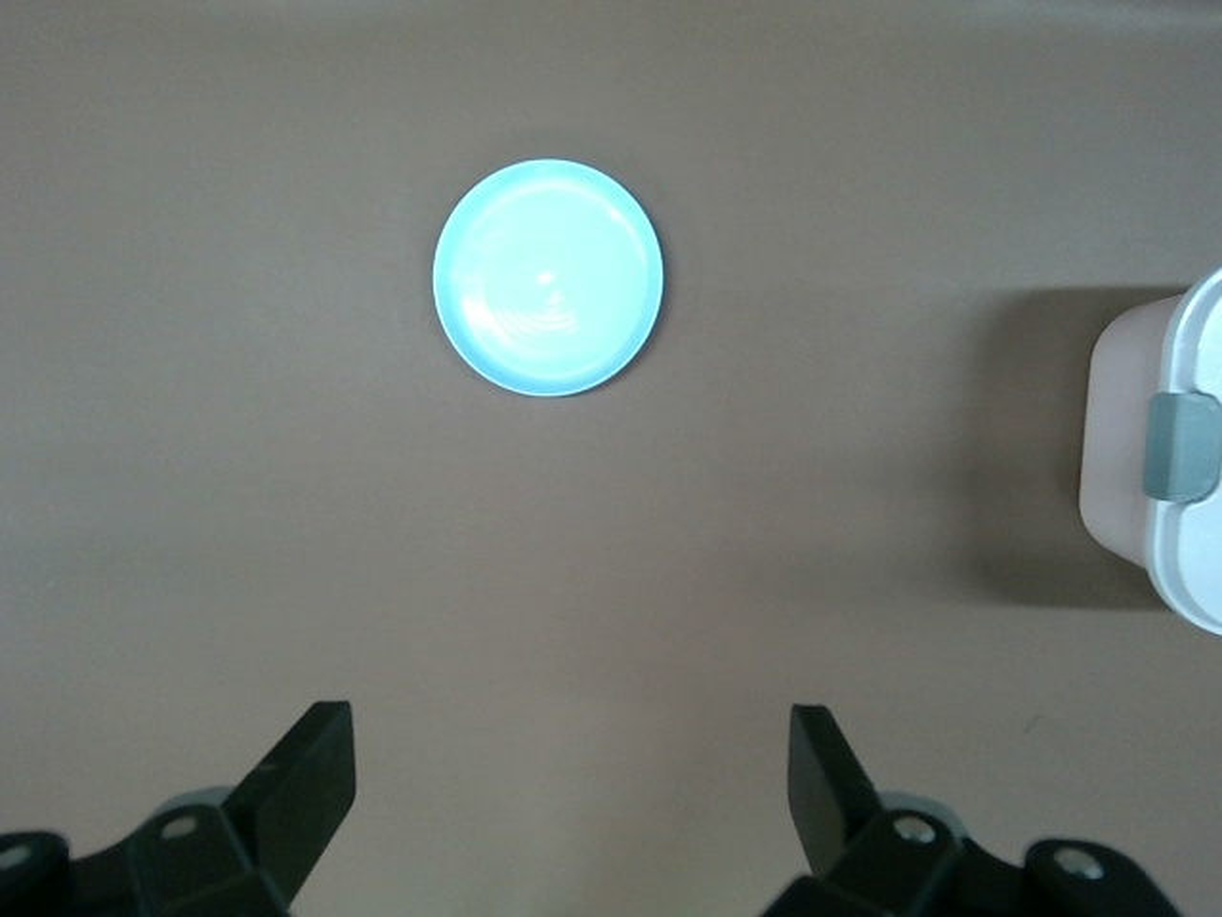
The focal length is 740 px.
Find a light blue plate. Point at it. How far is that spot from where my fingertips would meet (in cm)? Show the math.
Where the fingertips would meet: at (570, 746), depth ≈ 16.4 cm
Light blue plate: at (548, 256), depth ≈ 59.8 cm
Forward = object depth − fingertip depth = 59.8 − 16.4 = 43.4 cm
Right of the fingertips ≈ -4.5 cm
Down from the fingertips ≈ -23.2 cm
Total distance = √(forward² + right² + down²) = √(43.4² + (-4.5)² + (-23.2)²) = 49.4 cm
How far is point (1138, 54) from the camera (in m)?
0.554
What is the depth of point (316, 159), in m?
0.609
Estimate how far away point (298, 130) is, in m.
0.607
